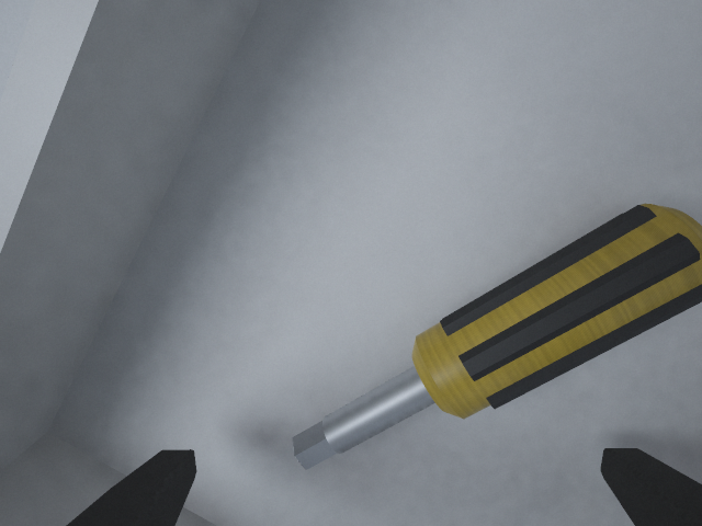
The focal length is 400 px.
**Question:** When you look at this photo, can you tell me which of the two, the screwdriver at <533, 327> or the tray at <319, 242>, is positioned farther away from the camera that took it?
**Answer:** the tray

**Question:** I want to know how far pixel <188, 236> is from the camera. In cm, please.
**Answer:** 10.2 centimeters

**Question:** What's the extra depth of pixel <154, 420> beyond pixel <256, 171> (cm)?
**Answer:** 2.0 centimeters

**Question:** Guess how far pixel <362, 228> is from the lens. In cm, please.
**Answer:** 9.8 centimeters

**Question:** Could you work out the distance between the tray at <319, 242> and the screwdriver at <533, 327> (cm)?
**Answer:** 5.1 centimeters

